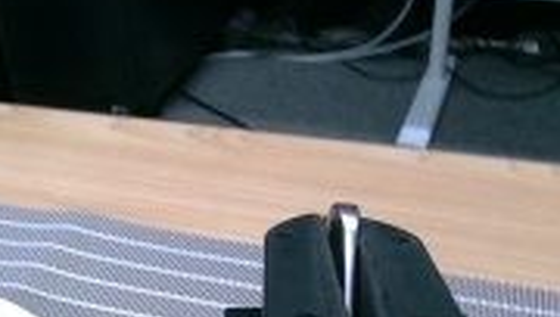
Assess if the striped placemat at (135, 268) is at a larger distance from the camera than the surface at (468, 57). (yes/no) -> no
